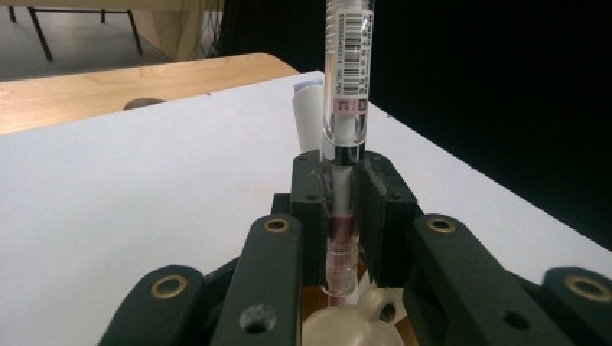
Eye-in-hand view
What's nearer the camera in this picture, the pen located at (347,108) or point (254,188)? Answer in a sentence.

That would be the pen located at (347,108).

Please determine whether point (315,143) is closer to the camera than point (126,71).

yes

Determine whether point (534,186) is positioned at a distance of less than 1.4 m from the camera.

yes

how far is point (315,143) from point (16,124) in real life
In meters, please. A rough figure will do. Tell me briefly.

Roughly 0.24 m in a straight line.

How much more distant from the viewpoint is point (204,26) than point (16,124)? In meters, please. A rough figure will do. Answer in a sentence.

Point (204,26) is 1.32 m farther back.

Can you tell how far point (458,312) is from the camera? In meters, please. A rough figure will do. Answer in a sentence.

It's roughly 0.05 m from the lens.

